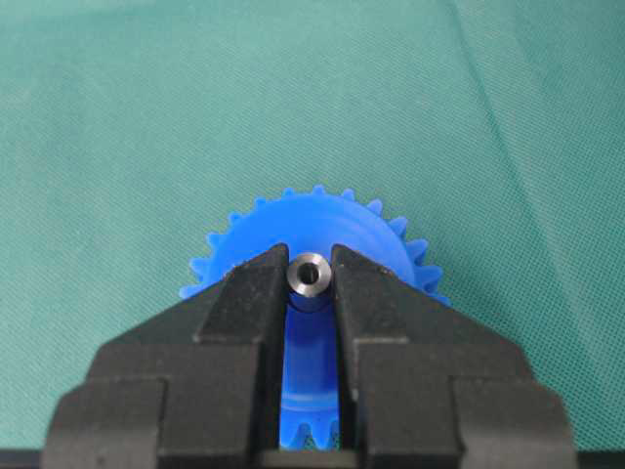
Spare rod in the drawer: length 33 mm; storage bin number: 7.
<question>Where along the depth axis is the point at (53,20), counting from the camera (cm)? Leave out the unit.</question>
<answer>27.1</answer>
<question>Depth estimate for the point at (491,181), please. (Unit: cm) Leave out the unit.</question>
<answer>22.8</answer>
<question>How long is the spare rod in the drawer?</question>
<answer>33 mm</answer>
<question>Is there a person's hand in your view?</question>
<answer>No, there is no person's hand in view.</answer>
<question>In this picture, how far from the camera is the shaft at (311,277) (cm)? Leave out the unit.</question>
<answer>14.8</answer>
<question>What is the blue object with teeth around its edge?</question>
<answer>It is a blue plastic gear.</answer>
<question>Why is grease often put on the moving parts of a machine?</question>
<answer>Grease reduces friction and wear between parts that rub against each other.</answer>
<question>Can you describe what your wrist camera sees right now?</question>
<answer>A bright blue plastic gear with teeth around its rim lies on a green cloth. Two dark gripper fingers reach in from the bottom of the view, with a round, shiny metallic end visible between their tips.</answer>
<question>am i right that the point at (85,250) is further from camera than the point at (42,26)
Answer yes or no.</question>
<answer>no</answer>
